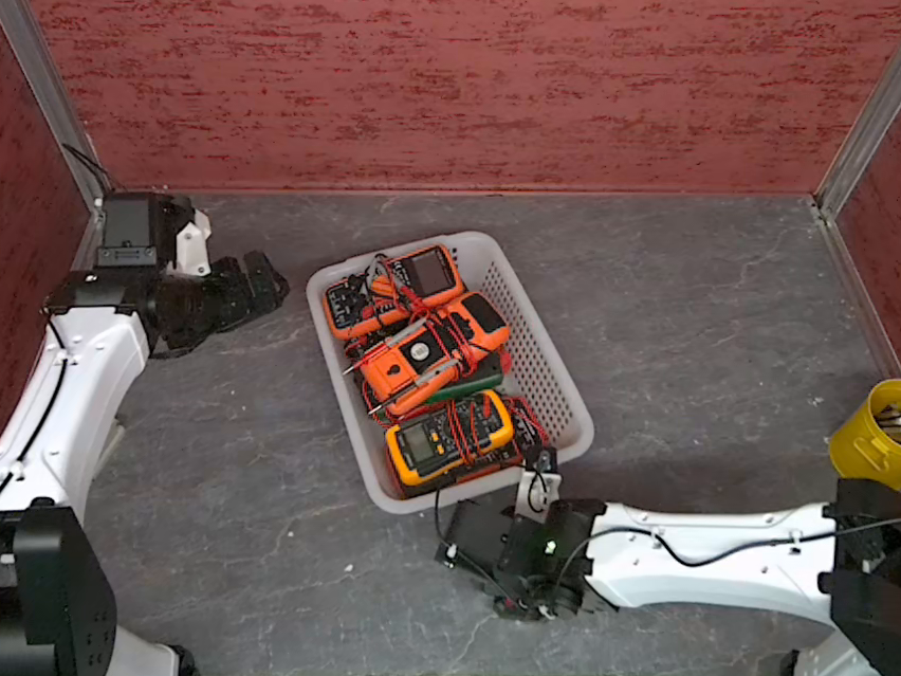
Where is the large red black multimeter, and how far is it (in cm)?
(502, 430), 87.4 cm
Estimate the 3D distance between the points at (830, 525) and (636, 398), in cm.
53.3
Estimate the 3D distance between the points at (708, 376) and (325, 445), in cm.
51.9
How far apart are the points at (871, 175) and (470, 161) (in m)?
0.618
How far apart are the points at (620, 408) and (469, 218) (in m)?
0.385
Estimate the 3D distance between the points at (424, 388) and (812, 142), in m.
0.761
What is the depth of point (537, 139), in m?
1.185
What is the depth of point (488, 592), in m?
0.664
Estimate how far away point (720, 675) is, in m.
0.803
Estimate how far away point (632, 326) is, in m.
1.081
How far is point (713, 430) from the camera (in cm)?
98.2
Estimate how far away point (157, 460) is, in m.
0.942
